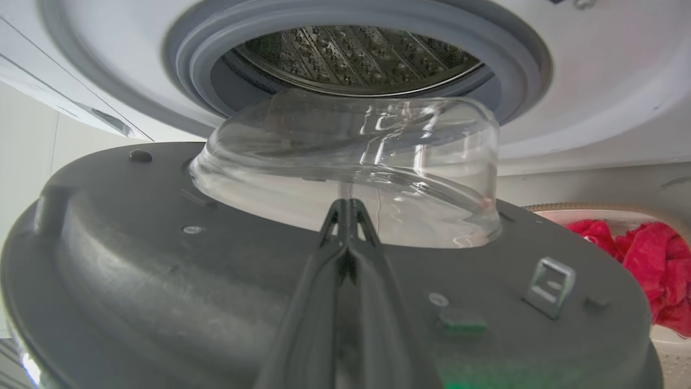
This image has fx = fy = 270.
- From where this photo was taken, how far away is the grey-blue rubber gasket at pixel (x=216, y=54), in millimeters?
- Its depth is about 199 mm.
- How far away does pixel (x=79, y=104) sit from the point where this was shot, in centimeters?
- Roughly 29.6 cm from the viewpoint.
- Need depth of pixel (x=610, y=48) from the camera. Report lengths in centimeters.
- That's 16.7 cm.
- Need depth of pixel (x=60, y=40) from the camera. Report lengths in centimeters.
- Around 16.9 cm.
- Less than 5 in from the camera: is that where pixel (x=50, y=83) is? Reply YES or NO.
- NO
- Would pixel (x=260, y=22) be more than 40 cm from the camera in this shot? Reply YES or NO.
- NO
